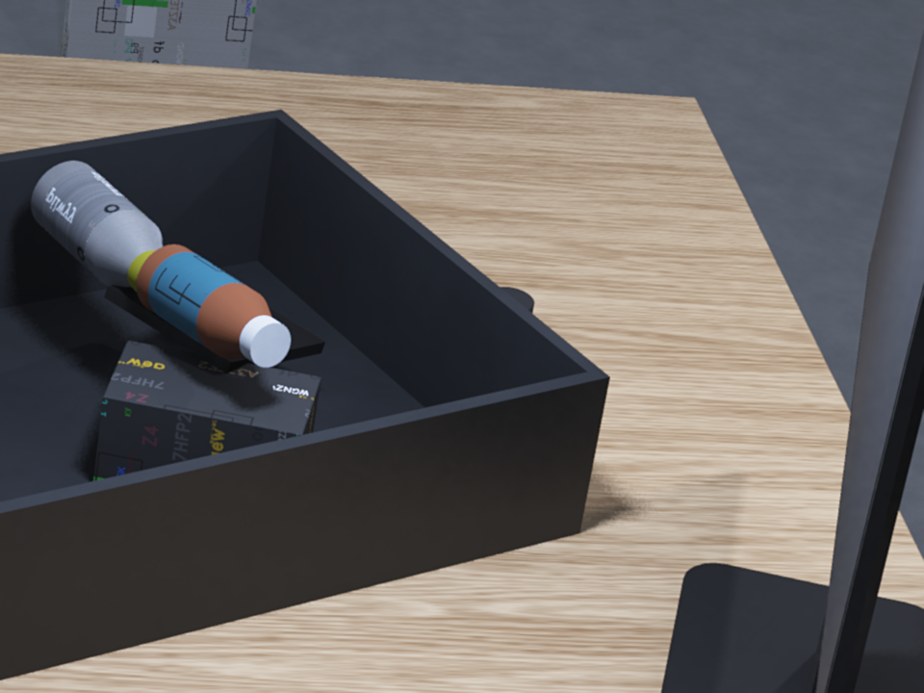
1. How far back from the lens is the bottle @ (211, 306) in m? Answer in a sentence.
The z-distance from the camera to the bottle @ (211, 306) is 2.21 m.
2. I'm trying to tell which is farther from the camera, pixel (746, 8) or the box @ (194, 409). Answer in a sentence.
Seen from the camera, of pixel (746, 8) and the box @ (194, 409) the further one is pixel (746, 8).
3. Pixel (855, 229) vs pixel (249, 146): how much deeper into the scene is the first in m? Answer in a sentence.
Depth-wise, pixel (855, 229) exceeds pixel (249, 146) by 2.20 m.
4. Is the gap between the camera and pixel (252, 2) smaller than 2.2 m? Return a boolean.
False
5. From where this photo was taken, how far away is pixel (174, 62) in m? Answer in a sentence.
Pixel (174, 62) has a depth from the camera of 4.70 m.
